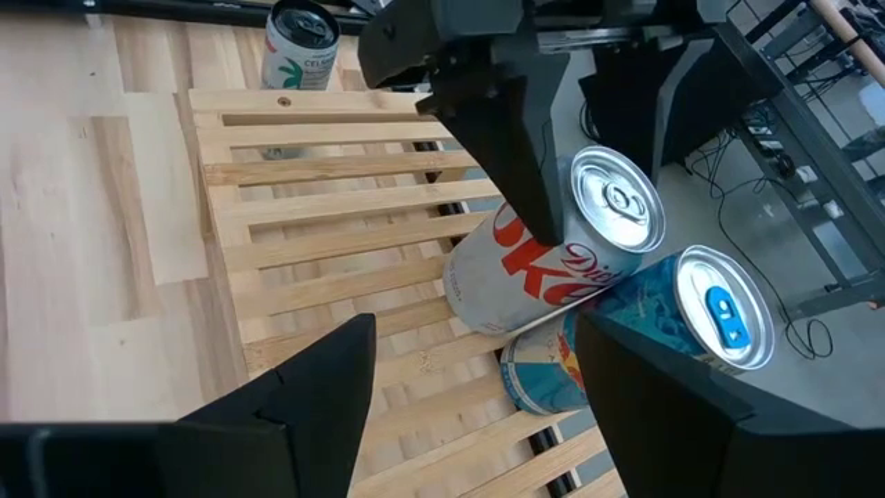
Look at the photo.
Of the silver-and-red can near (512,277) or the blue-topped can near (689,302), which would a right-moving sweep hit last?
The blue-topped can.

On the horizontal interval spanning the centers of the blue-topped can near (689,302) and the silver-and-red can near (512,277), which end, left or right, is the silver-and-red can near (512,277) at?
Left.

